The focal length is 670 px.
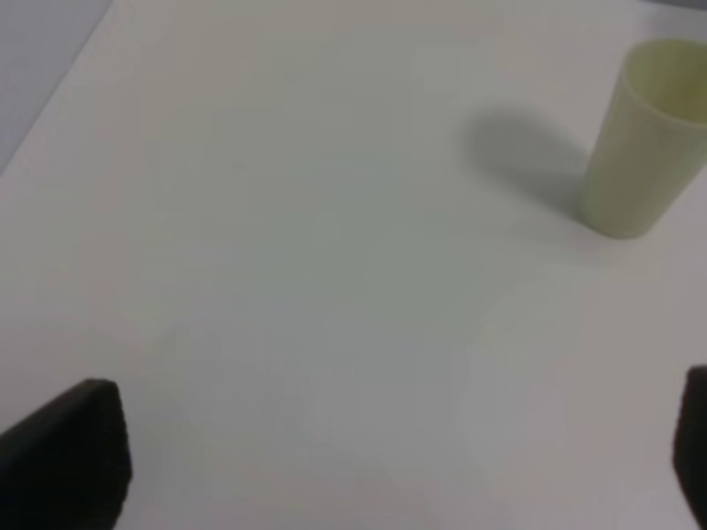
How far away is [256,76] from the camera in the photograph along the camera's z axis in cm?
56.3

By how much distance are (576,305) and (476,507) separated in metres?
0.149

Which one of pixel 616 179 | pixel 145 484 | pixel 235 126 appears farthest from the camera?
pixel 235 126

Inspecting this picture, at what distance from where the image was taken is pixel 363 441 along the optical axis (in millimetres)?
356

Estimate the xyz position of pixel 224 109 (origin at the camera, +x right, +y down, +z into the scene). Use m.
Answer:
(-0.101, -0.120, 0.534)

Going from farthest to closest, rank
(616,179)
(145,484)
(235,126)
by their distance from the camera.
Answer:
(235,126)
(616,179)
(145,484)

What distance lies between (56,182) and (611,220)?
14.92 inches

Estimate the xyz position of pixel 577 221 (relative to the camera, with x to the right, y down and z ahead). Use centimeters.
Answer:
(15.5, -2.8, 46.6)

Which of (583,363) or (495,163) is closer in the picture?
(583,363)

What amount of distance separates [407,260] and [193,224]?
0.476ft

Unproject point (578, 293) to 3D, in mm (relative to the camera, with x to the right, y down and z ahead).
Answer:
(143, 20, 426)

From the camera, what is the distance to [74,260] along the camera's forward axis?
16.91 inches

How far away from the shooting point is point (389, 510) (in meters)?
0.333

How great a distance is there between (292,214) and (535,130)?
0.683 feet

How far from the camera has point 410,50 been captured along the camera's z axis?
0.595 metres

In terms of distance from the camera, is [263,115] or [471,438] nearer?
[471,438]

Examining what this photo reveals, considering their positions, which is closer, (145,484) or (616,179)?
(145,484)

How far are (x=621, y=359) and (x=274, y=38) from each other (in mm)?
399

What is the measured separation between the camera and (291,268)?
431 mm

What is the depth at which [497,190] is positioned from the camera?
48.4 cm

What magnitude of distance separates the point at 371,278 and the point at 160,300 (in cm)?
13.1

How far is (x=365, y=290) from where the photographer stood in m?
0.422

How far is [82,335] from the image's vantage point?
1.288ft
